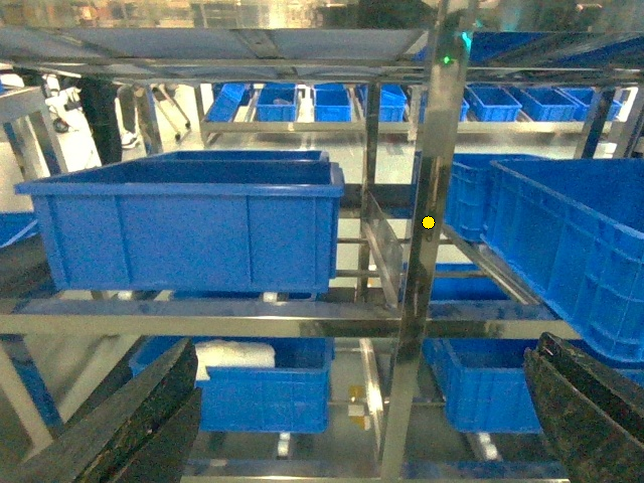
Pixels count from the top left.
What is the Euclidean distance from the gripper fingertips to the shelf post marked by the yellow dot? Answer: roughly 41.4 cm
